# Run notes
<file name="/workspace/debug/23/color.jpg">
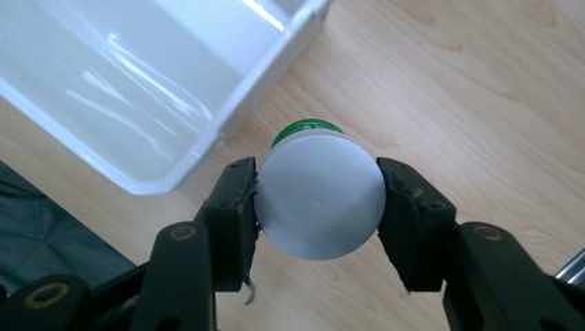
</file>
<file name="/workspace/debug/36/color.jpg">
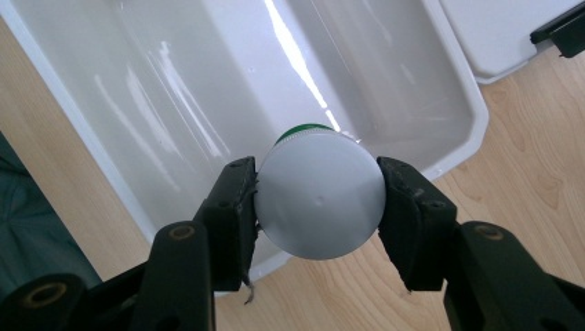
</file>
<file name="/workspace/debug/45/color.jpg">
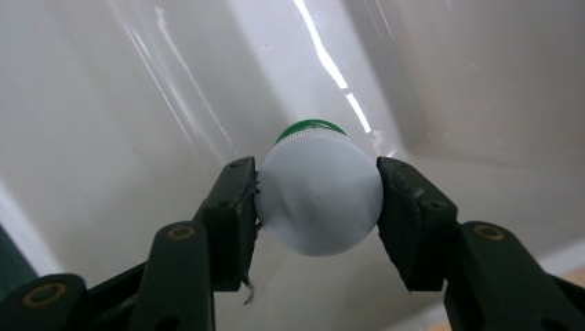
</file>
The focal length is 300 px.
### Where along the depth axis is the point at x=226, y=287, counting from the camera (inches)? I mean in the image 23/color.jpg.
Depth: 3.1 inches.

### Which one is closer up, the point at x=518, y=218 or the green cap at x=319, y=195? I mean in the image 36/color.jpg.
The green cap at x=319, y=195, it seems.

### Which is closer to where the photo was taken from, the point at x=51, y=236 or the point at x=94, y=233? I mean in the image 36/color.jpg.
That's the point at x=94, y=233.

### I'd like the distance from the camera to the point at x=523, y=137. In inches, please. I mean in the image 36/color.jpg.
That's 11.0 inches.

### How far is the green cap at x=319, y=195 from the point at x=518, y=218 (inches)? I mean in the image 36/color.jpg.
I get 11.5 inches.

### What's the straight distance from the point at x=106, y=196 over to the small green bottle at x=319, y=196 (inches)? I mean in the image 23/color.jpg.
Around 10.6 inches.

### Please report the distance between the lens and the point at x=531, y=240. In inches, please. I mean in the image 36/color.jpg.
Looks like 11.5 inches.

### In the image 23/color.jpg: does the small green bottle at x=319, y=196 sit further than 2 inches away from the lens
Yes

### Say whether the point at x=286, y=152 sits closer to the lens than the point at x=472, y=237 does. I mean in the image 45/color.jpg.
No

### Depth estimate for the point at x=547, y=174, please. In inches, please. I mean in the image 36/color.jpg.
Looks like 11.2 inches.

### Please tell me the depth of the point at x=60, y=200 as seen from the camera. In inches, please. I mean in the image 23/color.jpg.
Estimated at 11.3 inches.

